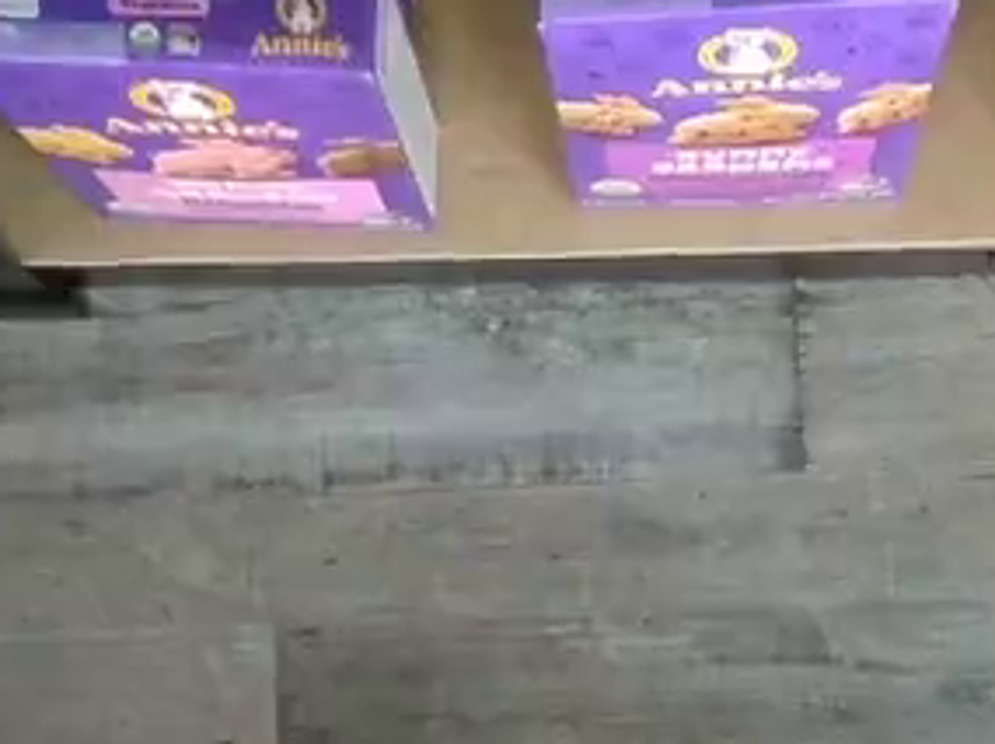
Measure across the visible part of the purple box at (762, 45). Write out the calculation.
Physical size ≈ 13.5 cm
Opposite edges: (551, 57), (948, 35)
Size in pixels = √((948 - 551)² + (57 - 35)²) = 398 px
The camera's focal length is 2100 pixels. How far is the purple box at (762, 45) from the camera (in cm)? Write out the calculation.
Depth = focal length · physical size / size in pixels = 2100 · 13.5 / 398 = 71.2 cm
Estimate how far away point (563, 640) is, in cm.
93.8
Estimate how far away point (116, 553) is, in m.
0.943
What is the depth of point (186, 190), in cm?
81.8
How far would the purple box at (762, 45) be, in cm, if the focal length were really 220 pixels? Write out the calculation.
Depth = focal length · physical size / size in pixels = 220 · 13.5 / 398 = 7.5 cm
